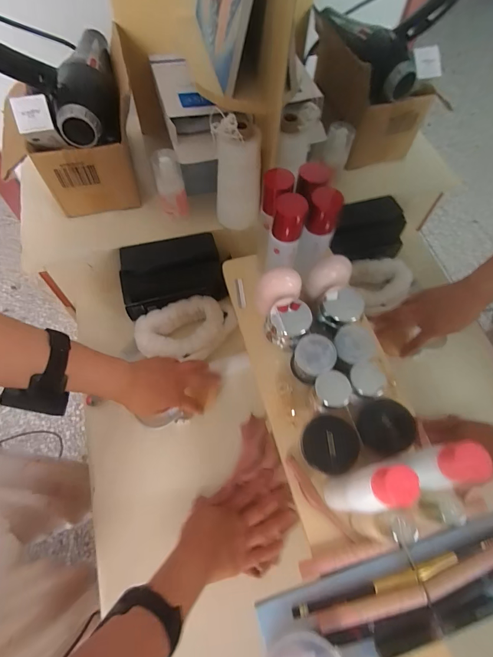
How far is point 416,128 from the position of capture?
65.7 centimetres

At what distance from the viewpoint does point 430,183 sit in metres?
0.695

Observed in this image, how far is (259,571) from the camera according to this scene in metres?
0.475

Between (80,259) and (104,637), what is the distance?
517 mm

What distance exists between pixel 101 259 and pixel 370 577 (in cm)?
59.5

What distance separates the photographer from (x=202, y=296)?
0.641m

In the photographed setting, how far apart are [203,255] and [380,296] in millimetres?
336

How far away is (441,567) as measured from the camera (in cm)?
38.3

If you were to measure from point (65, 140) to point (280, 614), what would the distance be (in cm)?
66.4

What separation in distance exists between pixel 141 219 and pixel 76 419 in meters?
0.867

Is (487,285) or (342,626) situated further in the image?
(487,285)

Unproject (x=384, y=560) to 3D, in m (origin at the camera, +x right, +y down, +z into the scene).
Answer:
(0.155, 0.259, 0.391)

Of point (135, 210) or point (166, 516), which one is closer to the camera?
point (166, 516)

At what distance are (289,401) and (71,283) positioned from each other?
453 millimetres

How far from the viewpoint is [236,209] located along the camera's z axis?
595 mm

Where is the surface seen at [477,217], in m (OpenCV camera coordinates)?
(1.107, -0.534, 1.657)

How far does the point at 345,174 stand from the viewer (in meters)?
0.716

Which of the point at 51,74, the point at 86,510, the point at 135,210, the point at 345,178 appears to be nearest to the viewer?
the point at 51,74

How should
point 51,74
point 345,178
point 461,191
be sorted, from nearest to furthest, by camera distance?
point 51,74, point 345,178, point 461,191

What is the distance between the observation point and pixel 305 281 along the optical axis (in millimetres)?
511

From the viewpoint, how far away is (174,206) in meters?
0.598

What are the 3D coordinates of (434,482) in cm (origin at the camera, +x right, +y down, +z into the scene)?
(18.6, 15.1, 34.4)

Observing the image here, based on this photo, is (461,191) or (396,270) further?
(461,191)
